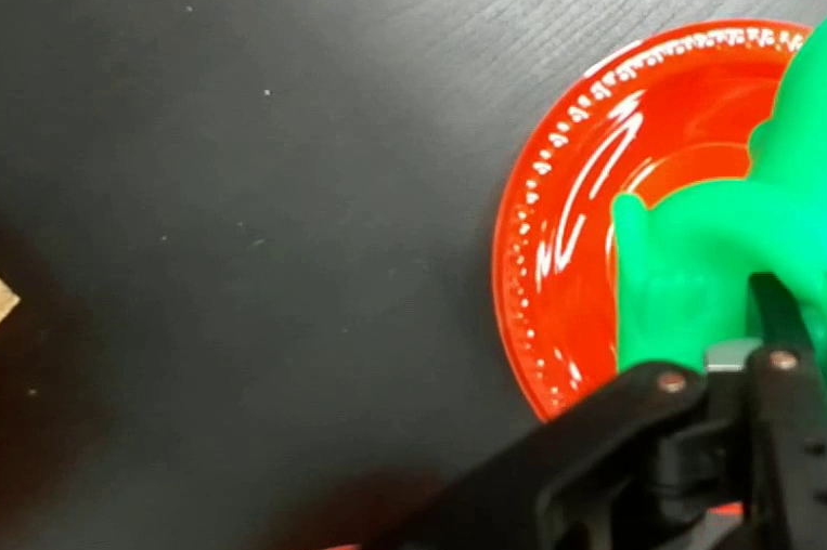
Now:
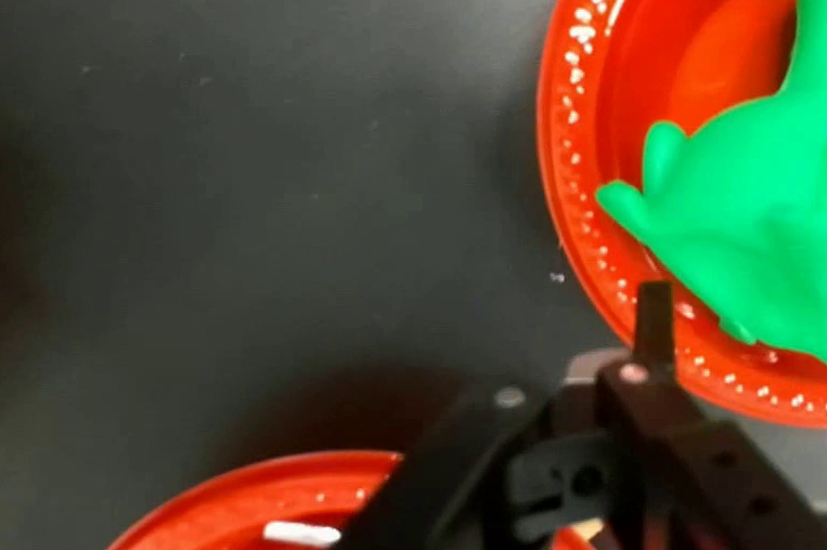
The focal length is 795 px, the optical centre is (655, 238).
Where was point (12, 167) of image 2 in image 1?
[100, 318]
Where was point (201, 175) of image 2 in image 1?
[252, 318]
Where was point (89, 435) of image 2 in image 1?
[150, 539]
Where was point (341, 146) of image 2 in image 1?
[366, 289]
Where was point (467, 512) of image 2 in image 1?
on the gripper
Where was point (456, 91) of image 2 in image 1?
[458, 242]
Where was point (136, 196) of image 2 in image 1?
[198, 337]
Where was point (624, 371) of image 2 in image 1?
on the gripper
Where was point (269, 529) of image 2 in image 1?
out of view
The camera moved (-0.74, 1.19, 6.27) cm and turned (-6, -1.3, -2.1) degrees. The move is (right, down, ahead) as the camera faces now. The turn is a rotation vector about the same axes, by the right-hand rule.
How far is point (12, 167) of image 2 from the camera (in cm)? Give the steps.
Match in image 1: (100, 318)
Lens distortion: small
With the camera's turn undone = (100, 318) rotated by (6, 1.3, 2.1) degrees = (127, 214)
Parallax in x = 127 - 12 = 115 px
Pixels from centre = 127 - 655 = -528 px
Depth = (focal length · move right - pixels from centre · move ahead) / parallax = (795 · (-0.74) - (-528) · 6.27) / 115 = (-588.3 - (-3310.56)) / 115 = 2722.26 / 115 = 23.7 cm
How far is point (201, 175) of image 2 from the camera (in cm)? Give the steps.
Match in image 1: (252, 318)
Lens distortion: small
With the camera's turn undone = (252, 318) rotated by (6, 1.3, 2.1) degrees = (275, 220)
Parallax in x = 275 - 201 = 74 px
Pixels from centre = 275 - 655 = -380 px
Depth = (focal length · move right - pixels from centre · move ahead) / parallax = (795 · (-0.74) - (-380) · 6.27) / 74 = (-588.3 - (-2382.6)) / 74 = 1794.3 / 74 = 24.2 cm
